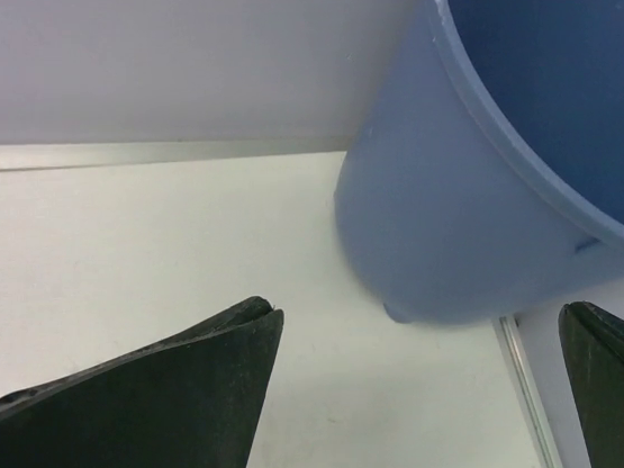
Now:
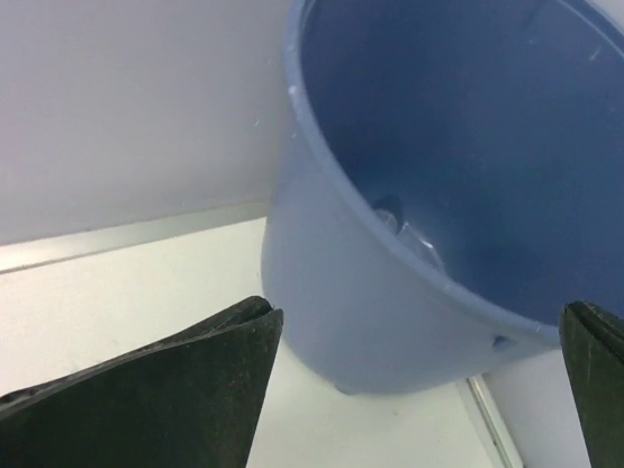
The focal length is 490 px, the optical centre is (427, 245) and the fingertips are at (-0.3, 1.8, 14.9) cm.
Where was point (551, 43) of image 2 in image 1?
out of view
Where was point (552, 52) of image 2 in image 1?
out of view
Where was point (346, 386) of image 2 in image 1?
[402, 311]
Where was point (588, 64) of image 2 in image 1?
out of view
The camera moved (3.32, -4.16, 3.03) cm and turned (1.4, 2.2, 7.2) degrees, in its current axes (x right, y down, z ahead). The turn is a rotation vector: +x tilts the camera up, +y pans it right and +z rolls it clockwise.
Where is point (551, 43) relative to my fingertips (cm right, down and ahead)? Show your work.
In image 1: out of view, so can't triangulate
Depth by eye ≈ 33.2 cm
Right of the camera ≈ 8.5 cm
Down from the camera ≈ -13.8 cm
Offset = (right, down, depth) - fingertips = (8.5, -13.8, 33.2) - (-0.3, 1.8, 14.9) = (8.8, -15.6, 18.3) cm
Would the fingertips close on that exact spot? no
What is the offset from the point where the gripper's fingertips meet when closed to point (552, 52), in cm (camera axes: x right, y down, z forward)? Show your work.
In image 1: out of view, so can't triangulate
Depth by eye ≈ 33.5 cm
Right of the camera = (x - centre x) × depth / focal length = (552 - 427) × 33.5 / 490 = 8.5 cm
Down from the camera = (y - centre y) × depth / focal length = (52 - 245) × 33.5 / 490 = -13.2 cm
Offset = (right, down, depth) - fingertips = (8.5, -13.2, 33.5) - (-0.3, 1.8, 14.9) = (8.8, -15.0, 18.6) cm
Would the fingertips close on that exact spot? no
